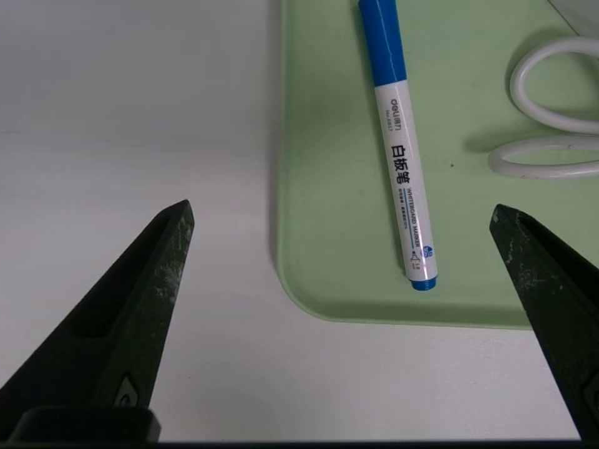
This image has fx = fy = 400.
Tell me how far into the scene the surface at (197, 380) sits, measured from the camera. 0.254 metres
How much distance separates the camera from the surface at (289, 25)? 0.191 metres
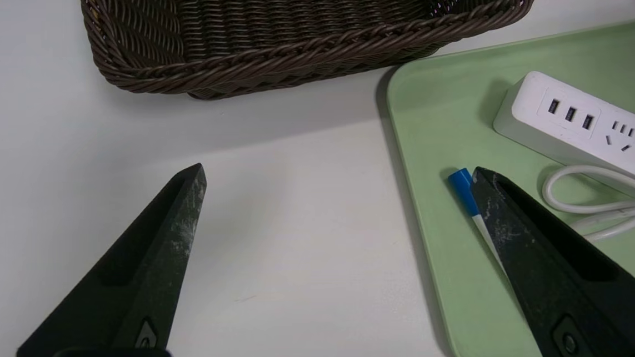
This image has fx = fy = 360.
Tell me how far into the scene the surface at (536, 279) sits, measured from the camera. 0.089 metres
How much distance separates the camera from the surface at (319, 63)? 0.232 metres
